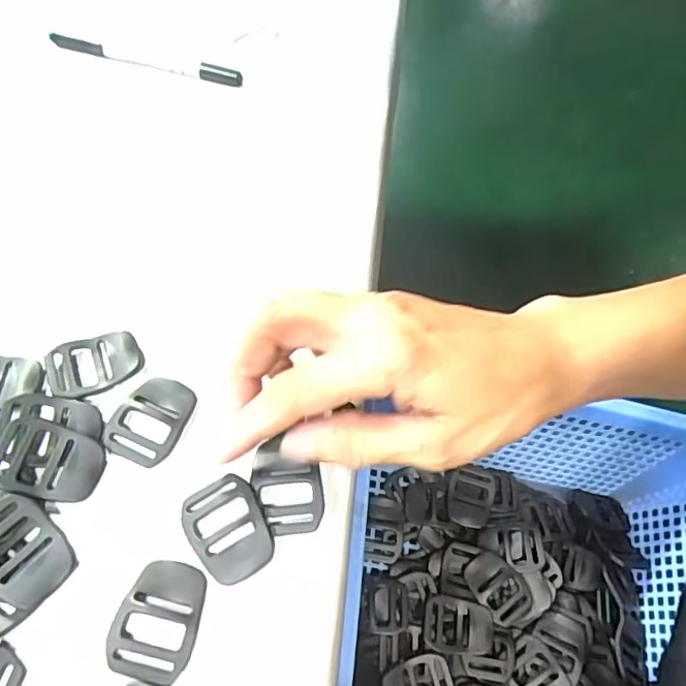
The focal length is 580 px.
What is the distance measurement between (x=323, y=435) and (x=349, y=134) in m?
1.305

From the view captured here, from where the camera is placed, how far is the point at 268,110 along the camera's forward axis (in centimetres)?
124.3

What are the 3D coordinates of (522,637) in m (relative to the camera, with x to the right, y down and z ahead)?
(0.102, 0.168, 0.327)

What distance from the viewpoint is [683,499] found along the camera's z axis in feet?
1.171

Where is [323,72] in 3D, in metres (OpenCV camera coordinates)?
(-0.039, -0.544, 1.167)

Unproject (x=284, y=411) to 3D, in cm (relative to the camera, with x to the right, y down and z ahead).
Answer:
(-2.1, 2.5, 20.6)

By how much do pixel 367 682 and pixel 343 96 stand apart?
44.97 inches

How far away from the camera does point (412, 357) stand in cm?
19.8

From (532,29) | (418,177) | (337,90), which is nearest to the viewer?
(337,90)

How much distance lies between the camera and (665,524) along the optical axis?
363 millimetres

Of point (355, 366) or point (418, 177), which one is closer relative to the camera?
point (355, 366)

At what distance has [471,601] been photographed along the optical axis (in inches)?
12.96

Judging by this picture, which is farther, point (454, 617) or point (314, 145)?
point (314, 145)

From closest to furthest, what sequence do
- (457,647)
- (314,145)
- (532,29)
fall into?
(457,647) → (314,145) → (532,29)

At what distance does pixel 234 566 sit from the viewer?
0.211 metres

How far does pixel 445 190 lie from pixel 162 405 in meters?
1.767

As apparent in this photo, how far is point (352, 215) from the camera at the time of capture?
4.879 feet

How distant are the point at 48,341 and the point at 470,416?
4.469ft

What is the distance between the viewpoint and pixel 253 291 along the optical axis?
1.845 metres

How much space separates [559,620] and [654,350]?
0.192 metres

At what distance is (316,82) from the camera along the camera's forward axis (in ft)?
3.910

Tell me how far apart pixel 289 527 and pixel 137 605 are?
5.9cm

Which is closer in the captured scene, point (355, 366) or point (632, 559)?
point (355, 366)
